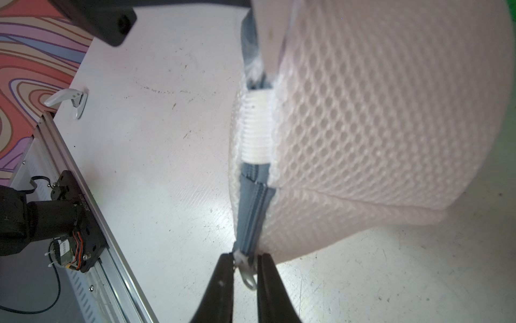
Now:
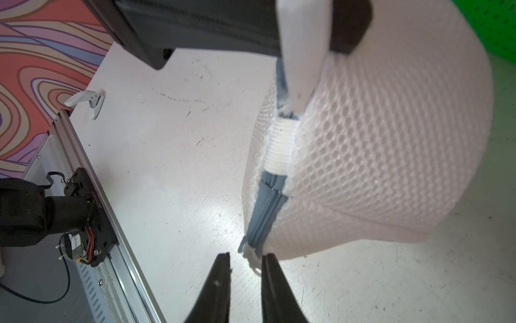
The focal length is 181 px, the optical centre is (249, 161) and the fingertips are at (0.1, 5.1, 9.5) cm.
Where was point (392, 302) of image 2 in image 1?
[396, 293]
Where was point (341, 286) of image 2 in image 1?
[341, 278]
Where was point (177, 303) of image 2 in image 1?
[171, 305]
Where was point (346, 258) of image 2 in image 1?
[345, 248]
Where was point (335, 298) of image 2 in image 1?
[335, 291]
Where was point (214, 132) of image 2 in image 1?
[201, 123]
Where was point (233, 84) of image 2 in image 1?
[219, 71]
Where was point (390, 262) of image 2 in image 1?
[393, 250]
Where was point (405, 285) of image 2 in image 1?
[409, 274]
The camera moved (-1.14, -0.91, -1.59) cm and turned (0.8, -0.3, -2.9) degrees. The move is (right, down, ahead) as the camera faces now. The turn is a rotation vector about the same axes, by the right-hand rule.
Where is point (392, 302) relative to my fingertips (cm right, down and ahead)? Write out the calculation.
Same point in image 1: (396, 293)
Lens distortion: small
With the camera's turn undone = (396, 293) rotated by (-0.8, 0.3, 2.9) degrees = (392, 305)
Parallax in y = 305 − 302 = 3 px, too small to triangulate
Depth by eye ≈ 17.7 cm
Right of the camera ≈ 14.0 cm
Down from the camera ≈ 12.9 cm
From the fingertips = (right, down, depth) − fingertips = (14.0, 12.9, 17.7) − (0.1, 5.1, 9.5) = (13.9, 7.8, 8.2) cm
If I closed now, would that point be between the fingertips? no
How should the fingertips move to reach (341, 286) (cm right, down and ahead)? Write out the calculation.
Same point in image 1: (341, 278)
Lens distortion: small
With the camera's turn undone = (341, 278) rotated by (-0.8, 0.3, 2.9) degrees = (337, 287)
Parallax in x = 337 − 341 = -4 px, too small to triangulate
Depth by eye ≈ 19.4 cm
Right of the camera ≈ 9.9 cm
Down from the camera ≈ 12.6 cm
From the fingertips = (right, down, depth) − fingertips = (9.9, 12.6, 19.4) − (0.1, 5.1, 9.5) = (9.8, 7.5, 9.9) cm
If I closed now, would that point be between the fingertips? no
